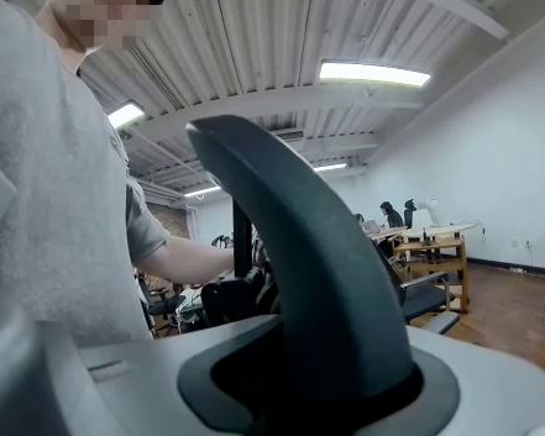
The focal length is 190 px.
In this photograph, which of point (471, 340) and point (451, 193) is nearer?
point (471, 340)

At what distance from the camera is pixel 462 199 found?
5.913 ft

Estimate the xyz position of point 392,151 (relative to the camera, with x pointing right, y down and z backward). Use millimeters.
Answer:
(2544, -1527, -3393)

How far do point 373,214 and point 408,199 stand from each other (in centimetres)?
132.5

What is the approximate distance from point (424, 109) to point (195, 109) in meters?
3.376

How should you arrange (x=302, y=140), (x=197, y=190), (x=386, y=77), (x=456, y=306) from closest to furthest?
(x=456, y=306) < (x=386, y=77) < (x=302, y=140) < (x=197, y=190)

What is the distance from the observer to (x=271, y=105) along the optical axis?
2.245 m

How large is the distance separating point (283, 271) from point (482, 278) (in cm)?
281.8

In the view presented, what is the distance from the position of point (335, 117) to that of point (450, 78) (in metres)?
2.014

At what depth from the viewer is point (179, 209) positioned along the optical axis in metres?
5.399

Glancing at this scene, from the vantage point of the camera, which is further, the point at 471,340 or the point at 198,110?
the point at 198,110

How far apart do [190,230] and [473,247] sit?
6302 mm

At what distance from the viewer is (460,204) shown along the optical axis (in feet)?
6.107

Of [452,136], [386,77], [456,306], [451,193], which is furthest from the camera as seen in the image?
[451,193]

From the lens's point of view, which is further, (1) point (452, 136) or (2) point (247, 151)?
(1) point (452, 136)

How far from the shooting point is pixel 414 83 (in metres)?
1.320

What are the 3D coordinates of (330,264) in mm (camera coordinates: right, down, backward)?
(20, 17, -62)

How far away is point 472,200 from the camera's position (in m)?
1.623

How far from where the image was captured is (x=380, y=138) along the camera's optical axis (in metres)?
3.596

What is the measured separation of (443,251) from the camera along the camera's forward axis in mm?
2331

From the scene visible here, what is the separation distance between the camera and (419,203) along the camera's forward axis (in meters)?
2.825

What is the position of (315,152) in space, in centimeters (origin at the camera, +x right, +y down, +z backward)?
(89.8, -144.7, -388.2)

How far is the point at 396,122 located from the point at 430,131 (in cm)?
85.0
